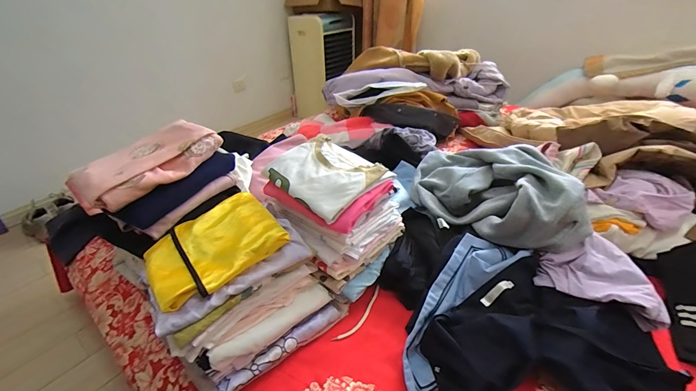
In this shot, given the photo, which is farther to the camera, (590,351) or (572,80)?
(572,80)

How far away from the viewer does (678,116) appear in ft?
3.525

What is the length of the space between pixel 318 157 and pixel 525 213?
437 mm

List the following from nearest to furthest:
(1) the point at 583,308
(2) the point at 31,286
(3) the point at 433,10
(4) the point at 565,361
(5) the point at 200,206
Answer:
(4) the point at 565,361
(1) the point at 583,308
(5) the point at 200,206
(2) the point at 31,286
(3) the point at 433,10

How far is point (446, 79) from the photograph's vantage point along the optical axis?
4.455ft

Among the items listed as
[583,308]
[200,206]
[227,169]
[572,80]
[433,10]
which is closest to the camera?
[583,308]

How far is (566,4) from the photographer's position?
6.539 ft

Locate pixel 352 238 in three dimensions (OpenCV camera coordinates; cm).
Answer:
(0.9, 8.4, 62.6)

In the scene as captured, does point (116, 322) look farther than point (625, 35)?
No

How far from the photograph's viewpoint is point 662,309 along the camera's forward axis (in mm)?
565

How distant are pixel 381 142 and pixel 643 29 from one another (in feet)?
5.964

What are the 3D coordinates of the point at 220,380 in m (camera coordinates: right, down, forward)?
(-0.209, 0.304, 0.525)

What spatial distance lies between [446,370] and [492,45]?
2360mm

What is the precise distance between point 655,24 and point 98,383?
9.591 feet

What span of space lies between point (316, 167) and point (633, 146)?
81.4 centimetres

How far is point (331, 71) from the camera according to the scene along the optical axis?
2.456 meters

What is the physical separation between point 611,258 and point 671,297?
0.174m

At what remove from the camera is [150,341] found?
0.646 meters

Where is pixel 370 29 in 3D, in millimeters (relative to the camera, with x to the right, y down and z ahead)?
(164, -1228, 2371)

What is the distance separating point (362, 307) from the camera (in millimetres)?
698

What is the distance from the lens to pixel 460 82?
4.582ft

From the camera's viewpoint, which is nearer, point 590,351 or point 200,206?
point 590,351

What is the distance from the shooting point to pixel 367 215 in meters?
0.661
